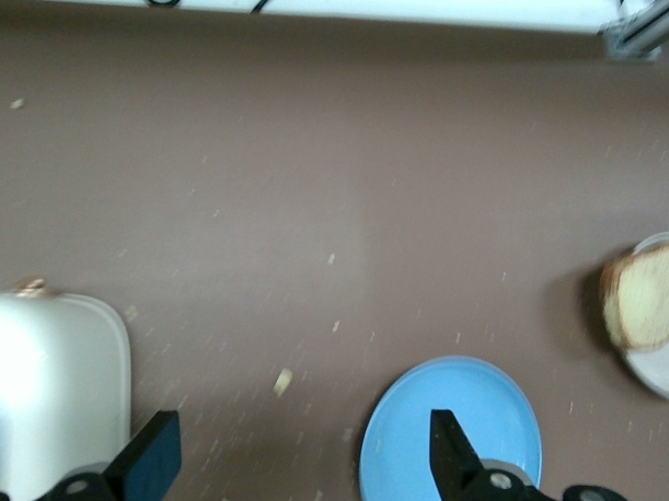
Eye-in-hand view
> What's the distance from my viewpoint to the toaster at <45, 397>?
About 0.231 metres from the camera.
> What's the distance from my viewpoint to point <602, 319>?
About 0.511 metres from the camera.
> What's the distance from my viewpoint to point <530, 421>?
About 0.443 metres from the camera.
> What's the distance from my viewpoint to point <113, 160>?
About 0.406 metres from the camera.
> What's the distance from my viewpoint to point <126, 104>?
About 0.417 metres from the camera.
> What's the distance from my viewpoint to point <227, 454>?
About 0.390 metres from the camera.
